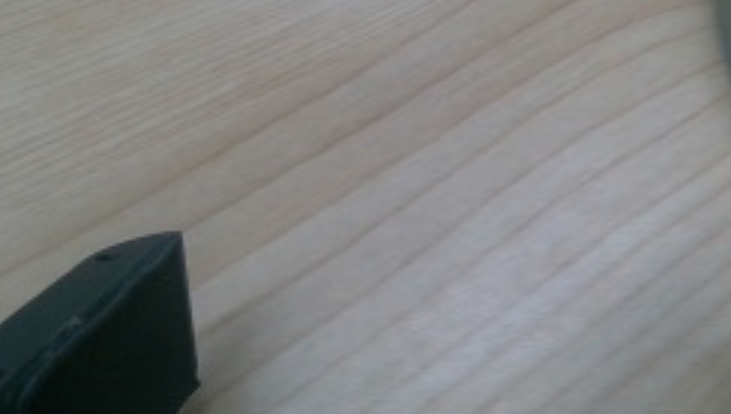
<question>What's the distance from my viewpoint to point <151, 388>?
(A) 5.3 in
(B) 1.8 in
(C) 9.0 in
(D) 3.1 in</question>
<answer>(D)</answer>
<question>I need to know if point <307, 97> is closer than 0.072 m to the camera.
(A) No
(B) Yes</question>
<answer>(A)</answer>
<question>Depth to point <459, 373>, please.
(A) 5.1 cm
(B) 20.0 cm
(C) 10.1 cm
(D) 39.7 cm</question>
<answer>(C)</answer>
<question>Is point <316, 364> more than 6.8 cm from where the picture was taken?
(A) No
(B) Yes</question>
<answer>(B)</answer>
